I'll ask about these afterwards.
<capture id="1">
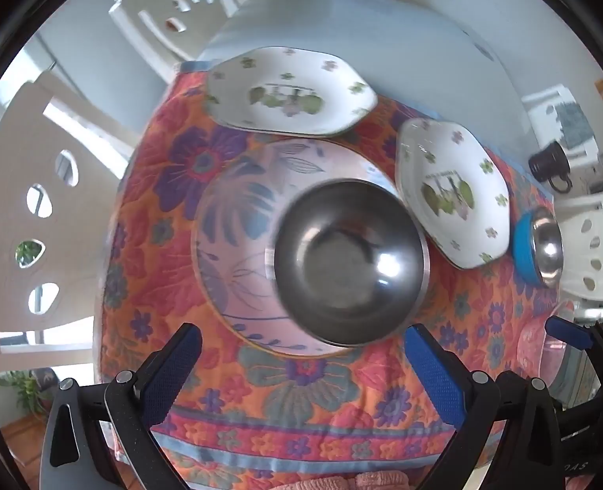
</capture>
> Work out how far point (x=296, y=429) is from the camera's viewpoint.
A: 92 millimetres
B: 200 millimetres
B
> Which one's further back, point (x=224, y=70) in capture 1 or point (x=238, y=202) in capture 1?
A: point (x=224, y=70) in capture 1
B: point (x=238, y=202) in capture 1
A
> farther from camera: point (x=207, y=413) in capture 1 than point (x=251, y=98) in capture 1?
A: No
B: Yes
A
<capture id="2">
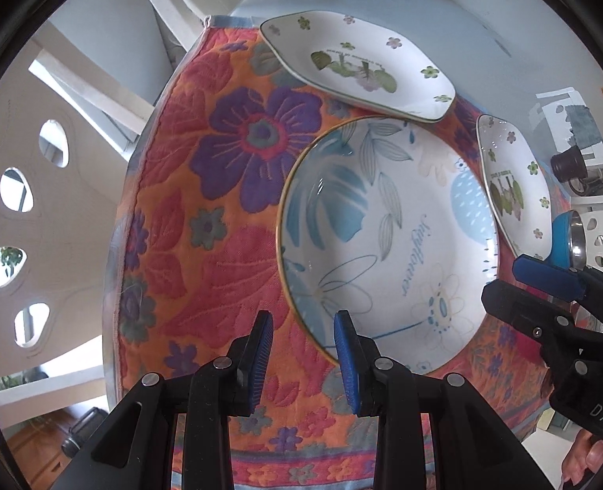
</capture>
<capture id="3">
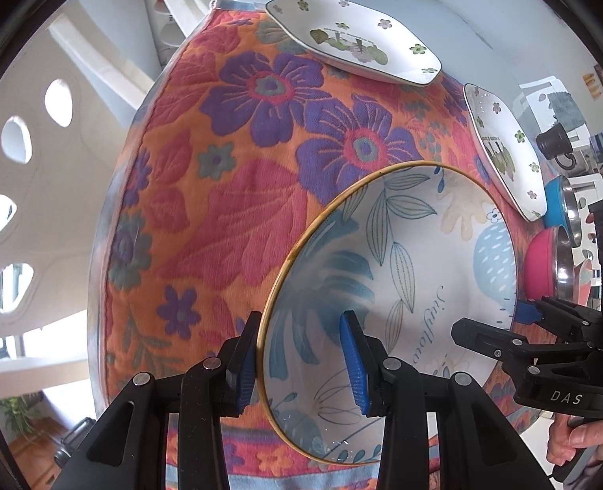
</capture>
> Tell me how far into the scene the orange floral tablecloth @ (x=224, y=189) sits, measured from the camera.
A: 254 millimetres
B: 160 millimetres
B
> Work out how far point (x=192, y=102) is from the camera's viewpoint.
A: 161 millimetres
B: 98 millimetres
A
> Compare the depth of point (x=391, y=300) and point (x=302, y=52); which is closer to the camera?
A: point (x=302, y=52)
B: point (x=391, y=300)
B
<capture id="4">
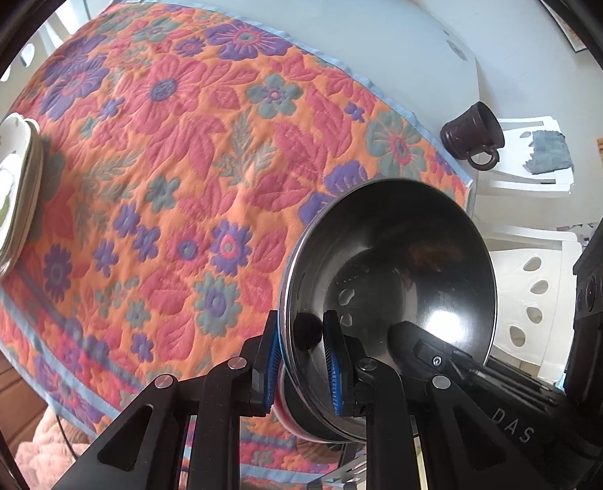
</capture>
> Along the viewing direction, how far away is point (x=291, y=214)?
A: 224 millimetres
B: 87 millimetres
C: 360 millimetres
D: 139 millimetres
A
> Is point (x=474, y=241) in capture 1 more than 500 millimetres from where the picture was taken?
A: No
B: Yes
A
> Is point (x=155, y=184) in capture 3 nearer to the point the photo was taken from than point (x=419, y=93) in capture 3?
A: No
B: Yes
B
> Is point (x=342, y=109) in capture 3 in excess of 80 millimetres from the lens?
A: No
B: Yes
B
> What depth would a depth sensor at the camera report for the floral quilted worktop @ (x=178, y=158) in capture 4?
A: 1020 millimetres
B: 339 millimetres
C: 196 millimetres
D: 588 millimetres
C
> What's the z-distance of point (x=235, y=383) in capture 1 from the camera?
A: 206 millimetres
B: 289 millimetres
A
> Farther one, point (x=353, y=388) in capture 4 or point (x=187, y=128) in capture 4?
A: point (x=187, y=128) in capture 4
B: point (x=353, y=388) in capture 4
A
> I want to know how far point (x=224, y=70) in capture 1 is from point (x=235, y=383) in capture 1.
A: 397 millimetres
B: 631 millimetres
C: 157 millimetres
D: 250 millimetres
A
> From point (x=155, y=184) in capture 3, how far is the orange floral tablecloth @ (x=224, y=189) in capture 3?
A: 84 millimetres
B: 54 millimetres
B
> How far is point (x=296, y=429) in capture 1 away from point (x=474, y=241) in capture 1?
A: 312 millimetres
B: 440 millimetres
A
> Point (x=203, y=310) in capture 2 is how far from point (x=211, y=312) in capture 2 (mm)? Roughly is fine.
6 millimetres
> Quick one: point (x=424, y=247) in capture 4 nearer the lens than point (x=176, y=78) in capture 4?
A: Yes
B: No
A
